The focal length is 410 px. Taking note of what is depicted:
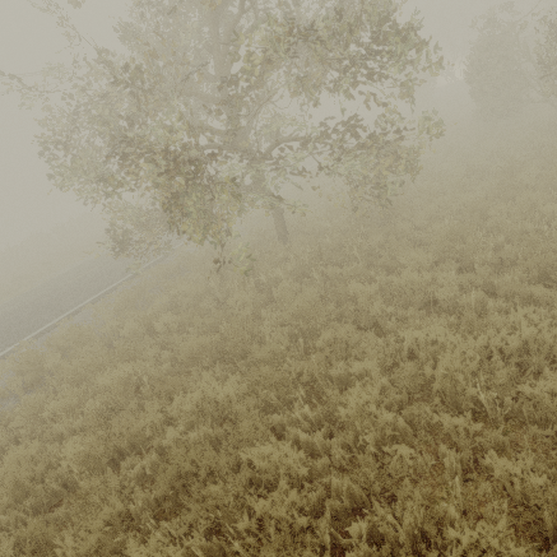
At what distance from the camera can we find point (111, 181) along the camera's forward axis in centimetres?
852

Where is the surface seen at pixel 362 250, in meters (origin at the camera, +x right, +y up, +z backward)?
(1.88, 0.59, -9.18)

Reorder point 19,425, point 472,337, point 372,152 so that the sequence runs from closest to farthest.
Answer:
point 472,337
point 19,425
point 372,152

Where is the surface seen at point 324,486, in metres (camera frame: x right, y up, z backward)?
(0.47, -2.11, -3.98)

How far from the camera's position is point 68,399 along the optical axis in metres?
6.97

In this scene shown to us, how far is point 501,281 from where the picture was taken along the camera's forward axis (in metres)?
6.66

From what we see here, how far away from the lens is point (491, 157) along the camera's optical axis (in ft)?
47.7

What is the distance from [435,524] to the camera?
138 inches

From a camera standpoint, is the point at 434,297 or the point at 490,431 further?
the point at 434,297

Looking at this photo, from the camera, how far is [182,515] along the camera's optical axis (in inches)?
155

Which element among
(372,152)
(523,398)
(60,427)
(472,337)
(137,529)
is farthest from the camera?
(372,152)

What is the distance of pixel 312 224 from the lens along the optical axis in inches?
492

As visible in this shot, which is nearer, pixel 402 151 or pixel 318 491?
pixel 318 491

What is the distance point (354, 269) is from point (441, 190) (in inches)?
232

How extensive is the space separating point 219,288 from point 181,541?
6897 millimetres

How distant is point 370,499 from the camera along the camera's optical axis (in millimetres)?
3996

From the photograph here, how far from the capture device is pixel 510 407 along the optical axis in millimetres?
4388

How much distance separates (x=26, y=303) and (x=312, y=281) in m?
12.5

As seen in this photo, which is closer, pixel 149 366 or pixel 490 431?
pixel 490 431

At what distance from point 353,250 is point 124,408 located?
19.1 ft

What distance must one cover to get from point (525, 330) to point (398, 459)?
7.24ft

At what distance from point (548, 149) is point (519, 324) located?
32.6 ft

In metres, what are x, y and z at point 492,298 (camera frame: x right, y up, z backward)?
(3.35, -0.34, -6.38)
